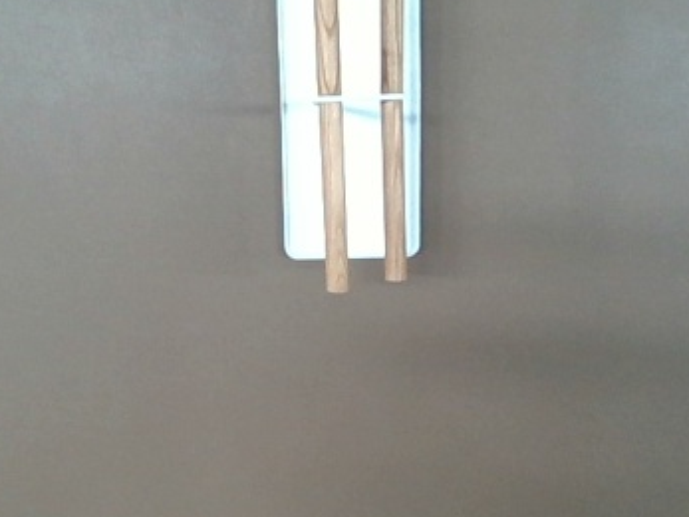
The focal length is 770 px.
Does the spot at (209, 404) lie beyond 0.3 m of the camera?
Yes

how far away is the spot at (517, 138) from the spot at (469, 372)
~0.192 m

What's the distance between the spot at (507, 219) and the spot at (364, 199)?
~0.119 m

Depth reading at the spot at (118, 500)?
~0.651 m

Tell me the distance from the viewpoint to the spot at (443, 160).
~0.608 m

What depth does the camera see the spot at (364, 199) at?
~0.585 m

